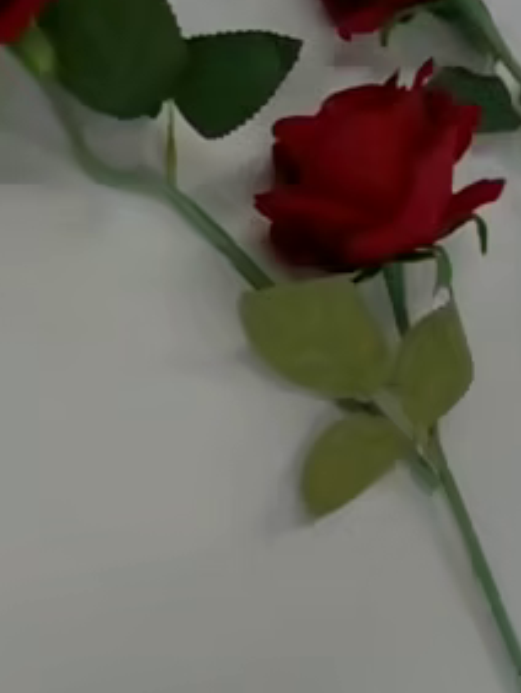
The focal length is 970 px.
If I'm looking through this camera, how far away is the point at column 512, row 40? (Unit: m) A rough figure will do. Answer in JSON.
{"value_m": 0.48}
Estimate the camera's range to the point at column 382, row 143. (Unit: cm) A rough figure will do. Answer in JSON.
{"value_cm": 35}
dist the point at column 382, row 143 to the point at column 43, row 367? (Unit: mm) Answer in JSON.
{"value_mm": 141}
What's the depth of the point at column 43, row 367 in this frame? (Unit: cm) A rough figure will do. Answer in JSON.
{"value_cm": 33}
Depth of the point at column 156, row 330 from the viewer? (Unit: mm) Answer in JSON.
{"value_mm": 360}
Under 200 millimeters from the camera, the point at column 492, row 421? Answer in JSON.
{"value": false}
